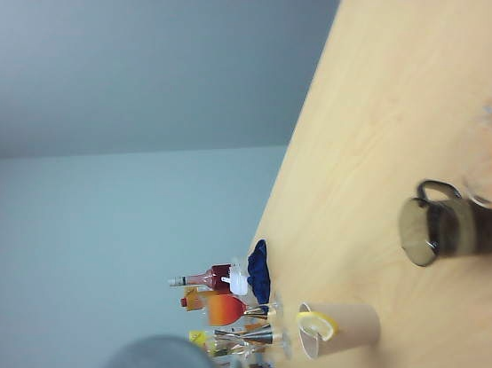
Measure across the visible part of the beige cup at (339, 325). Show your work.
Real size ≈ 6.0 cm
Edge pixels: (339, 304), (339, 350)
Size in the image = 350 − 304 = 46 px
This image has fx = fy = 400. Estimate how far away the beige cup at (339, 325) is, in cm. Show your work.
Distance from the camera = focal length × real size ÷ size in the image = 400 × 6.0 ÷ 46 = 52.2 cm
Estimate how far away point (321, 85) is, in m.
0.681
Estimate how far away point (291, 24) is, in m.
1.965
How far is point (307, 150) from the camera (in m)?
0.771
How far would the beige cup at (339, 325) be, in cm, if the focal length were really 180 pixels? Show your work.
Distance from the camera = focal length × real size ÷ size in the image = 180 × 6.0 ÷ 46 = 23.5 cm
